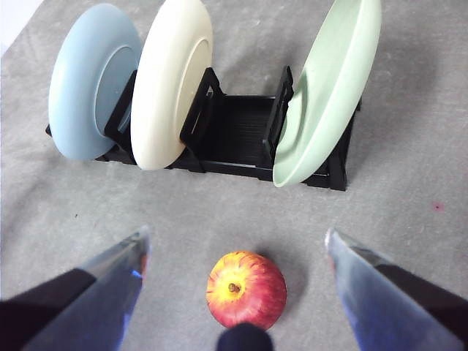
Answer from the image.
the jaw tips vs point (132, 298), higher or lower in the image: higher
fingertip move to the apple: right 1cm, down 12cm, forward 11cm
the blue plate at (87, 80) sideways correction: left 16cm
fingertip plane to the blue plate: 25cm
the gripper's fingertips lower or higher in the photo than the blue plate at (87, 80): lower
